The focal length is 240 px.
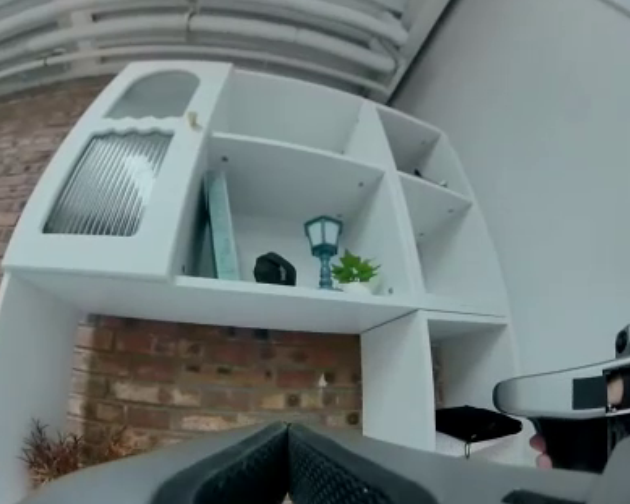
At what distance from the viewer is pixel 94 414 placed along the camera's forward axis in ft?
1.144

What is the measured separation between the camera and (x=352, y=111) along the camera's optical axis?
0.733m

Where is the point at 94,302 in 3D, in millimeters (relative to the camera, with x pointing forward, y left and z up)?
(354, 422, -79)

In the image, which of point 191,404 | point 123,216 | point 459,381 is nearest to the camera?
point 123,216

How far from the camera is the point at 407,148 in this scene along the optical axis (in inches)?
33.07

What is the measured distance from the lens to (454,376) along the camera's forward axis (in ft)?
1.853

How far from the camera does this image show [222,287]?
315 mm

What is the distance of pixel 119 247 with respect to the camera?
274mm

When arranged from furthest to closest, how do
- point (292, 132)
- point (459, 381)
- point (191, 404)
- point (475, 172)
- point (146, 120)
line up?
point (475, 172)
point (292, 132)
point (459, 381)
point (191, 404)
point (146, 120)

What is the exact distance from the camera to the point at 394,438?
1.204 feet

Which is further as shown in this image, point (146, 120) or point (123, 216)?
point (146, 120)

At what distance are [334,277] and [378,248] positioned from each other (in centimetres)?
14.4

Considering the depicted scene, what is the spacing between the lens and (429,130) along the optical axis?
30.60 inches

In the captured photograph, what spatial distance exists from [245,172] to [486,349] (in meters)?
0.692

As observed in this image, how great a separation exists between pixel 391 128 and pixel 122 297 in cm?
86.1

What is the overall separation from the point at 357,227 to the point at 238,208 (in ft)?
1.032

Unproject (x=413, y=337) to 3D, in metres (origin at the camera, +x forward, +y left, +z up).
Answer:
(0.400, -0.176, -0.144)

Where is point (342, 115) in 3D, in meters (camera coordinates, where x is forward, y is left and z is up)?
(0.744, -0.091, 0.423)

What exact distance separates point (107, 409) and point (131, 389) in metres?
0.081

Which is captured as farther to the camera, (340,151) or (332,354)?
(340,151)

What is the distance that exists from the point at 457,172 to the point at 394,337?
1.807 feet

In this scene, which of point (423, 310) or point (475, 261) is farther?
point (475, 261)

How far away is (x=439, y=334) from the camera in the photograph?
0.545 m
